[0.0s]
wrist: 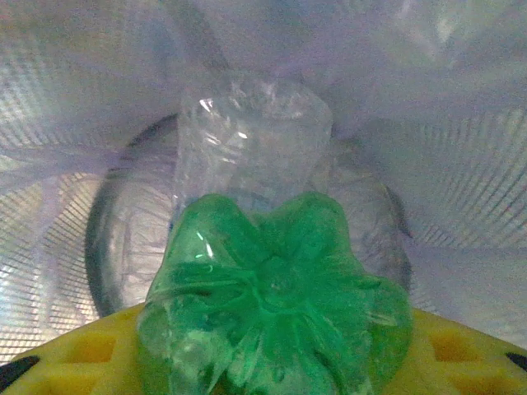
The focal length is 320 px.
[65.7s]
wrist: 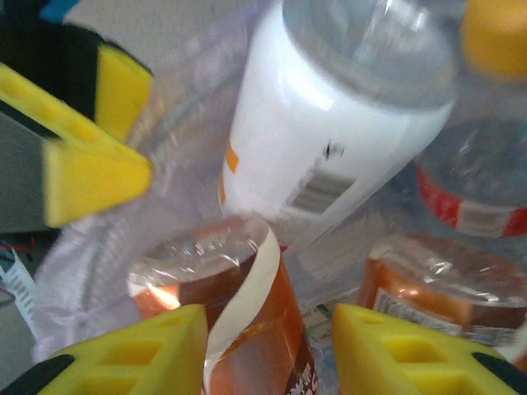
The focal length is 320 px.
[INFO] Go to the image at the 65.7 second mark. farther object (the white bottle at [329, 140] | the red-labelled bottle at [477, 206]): red-labelled bottle
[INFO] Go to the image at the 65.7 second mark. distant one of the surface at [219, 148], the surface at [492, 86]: surface at [219, 148]
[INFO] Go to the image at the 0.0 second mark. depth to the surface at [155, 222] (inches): 8.9
